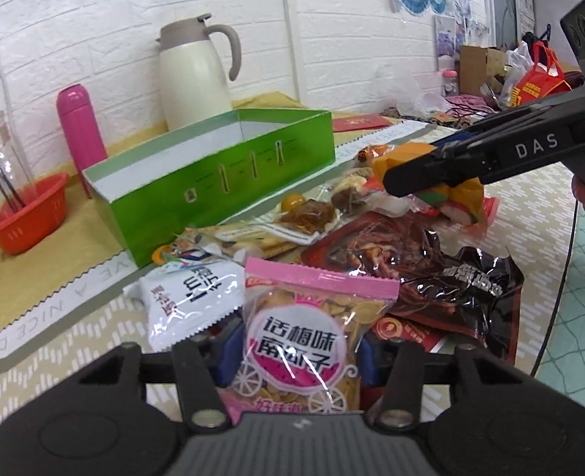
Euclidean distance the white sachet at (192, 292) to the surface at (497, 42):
99 in
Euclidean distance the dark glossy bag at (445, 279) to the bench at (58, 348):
12 in
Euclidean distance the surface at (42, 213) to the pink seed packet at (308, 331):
17 in
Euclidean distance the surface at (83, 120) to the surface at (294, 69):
22 in
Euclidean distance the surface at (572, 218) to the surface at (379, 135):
13 in
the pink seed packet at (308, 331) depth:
5 in
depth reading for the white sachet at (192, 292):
7 in
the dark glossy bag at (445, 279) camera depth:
7 in
